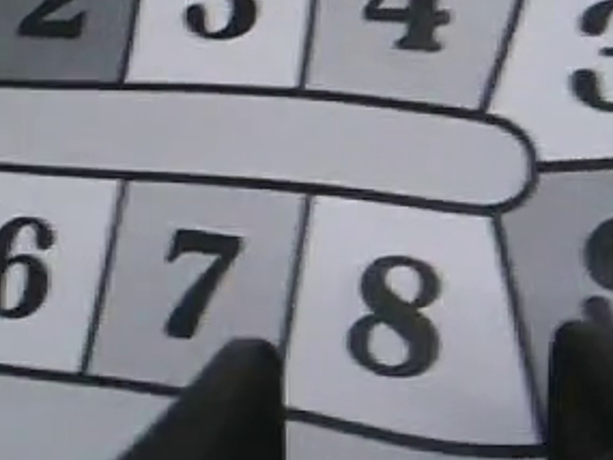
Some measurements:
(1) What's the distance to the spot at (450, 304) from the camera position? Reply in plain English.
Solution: The z-distance from the camera to the spot at (450, 304) is 20.3 centimetres.
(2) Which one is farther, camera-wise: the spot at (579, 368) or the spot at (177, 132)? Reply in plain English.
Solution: Of the spot at (579, 368) and the spot at (177, 132), the one farther from the camera is the spot at (177, 132).
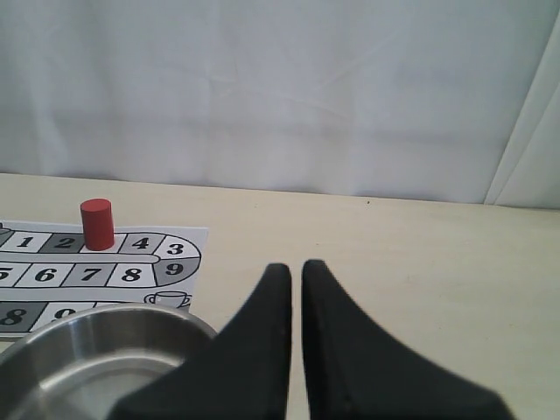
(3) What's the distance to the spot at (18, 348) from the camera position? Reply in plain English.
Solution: The z-distance from the camera to the spot at (18, 348) is 32.8 centimetres.
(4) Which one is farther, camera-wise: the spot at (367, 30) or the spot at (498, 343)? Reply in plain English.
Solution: Of the spot at (367, 30) and the spot at (498, 343), the one farther from the camera is the spot at (367, 30).
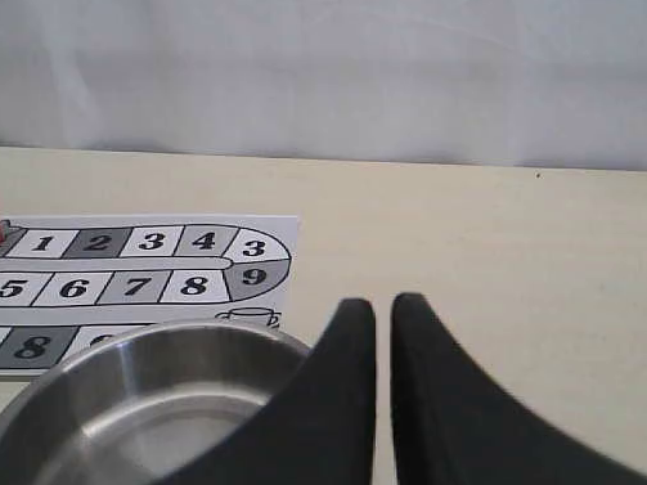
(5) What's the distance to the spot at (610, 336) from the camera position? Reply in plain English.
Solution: The z-distance from the camera to the spot at (610, 336) is 44.8 centimetres.
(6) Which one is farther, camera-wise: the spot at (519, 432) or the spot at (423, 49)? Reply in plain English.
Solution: Of the spot at (519, 432) and the spot at (423, 49), the one farther from the camera is the spot at (423, 49).
